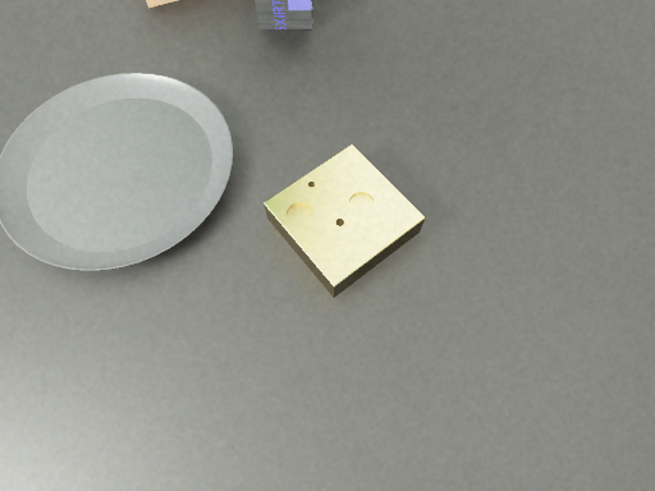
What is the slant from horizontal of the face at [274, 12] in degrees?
90°
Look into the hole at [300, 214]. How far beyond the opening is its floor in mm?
6 mm
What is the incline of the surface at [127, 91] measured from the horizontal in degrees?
28°
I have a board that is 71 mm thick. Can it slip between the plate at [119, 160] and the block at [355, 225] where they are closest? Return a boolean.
false
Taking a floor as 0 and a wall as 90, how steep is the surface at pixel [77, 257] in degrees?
29°
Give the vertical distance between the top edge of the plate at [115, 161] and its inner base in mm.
11 mm
